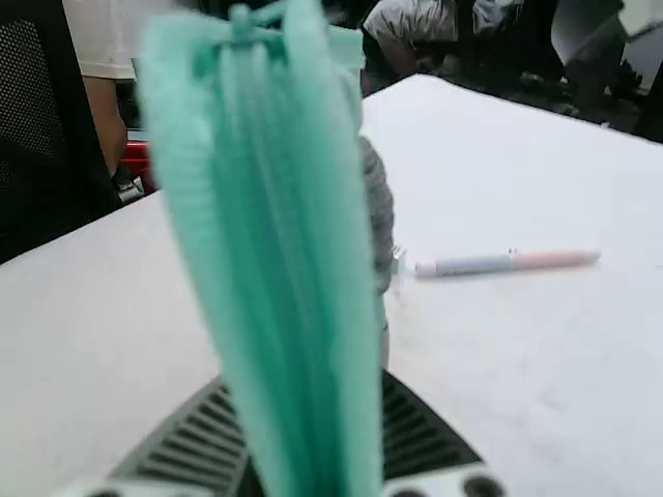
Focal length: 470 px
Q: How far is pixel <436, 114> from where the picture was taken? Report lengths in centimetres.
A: ~57.3 centimeters.
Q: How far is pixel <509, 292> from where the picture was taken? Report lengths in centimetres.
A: ~34.0 centimeters.
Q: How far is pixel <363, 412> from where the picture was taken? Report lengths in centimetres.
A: ~7.9 centimeters.
